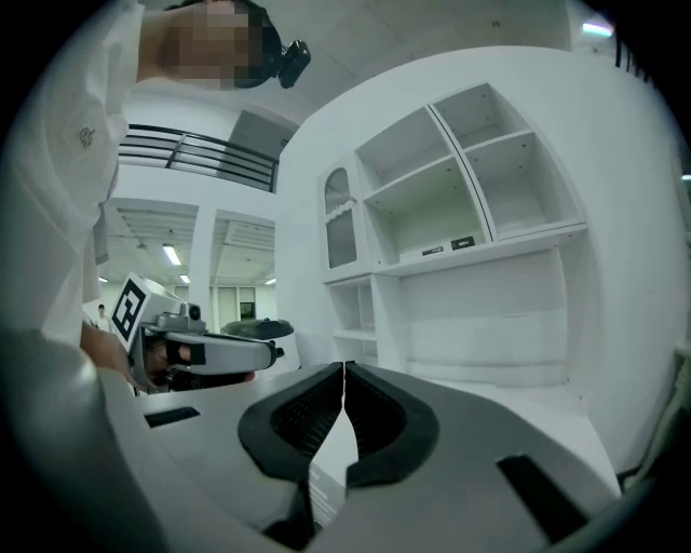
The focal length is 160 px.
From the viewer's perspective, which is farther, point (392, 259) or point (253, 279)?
point (253, 279)

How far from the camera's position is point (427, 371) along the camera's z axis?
0.633 m

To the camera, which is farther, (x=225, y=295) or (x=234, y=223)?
(x=225, y=295)

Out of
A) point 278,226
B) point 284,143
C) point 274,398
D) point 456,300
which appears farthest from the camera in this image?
point 284,143

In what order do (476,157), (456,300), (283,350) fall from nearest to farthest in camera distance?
(476,157) → (456,300) → (283,350)

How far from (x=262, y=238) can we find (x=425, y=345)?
2.813 metres

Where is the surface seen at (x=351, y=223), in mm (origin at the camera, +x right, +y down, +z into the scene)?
(26, -234, 687)

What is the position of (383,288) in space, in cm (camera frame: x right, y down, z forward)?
(15.5, 4.8, 64.9)

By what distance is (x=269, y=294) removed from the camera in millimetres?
5493

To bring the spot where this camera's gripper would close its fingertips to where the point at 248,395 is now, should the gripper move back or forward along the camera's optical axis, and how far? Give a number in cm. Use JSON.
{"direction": "back", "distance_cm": 4.8}

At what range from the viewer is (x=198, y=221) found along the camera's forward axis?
56.43 inches

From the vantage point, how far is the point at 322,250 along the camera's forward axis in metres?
0.811

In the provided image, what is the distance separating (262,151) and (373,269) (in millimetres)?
3473

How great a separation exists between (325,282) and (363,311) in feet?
0.952

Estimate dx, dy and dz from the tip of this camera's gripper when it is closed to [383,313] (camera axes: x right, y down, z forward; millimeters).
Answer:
(158, 91, 516)

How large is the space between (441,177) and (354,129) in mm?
1021

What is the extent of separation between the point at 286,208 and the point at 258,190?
72.3 centimetres

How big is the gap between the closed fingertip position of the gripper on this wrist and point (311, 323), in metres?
1.342

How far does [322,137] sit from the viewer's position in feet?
4.503

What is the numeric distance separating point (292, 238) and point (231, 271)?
3605 millimetres

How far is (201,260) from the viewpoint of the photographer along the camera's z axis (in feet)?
4.683

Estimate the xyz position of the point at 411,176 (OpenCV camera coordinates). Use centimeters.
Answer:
(23.8, -36.0, 50.8)

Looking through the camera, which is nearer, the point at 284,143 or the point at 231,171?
the point at 231,171

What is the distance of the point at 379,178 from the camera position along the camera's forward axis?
82.4 cm

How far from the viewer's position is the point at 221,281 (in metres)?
4.428

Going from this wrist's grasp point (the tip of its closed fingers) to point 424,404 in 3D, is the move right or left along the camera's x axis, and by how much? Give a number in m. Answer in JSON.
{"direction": "right", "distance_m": 0.043}

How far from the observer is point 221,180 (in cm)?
167.8
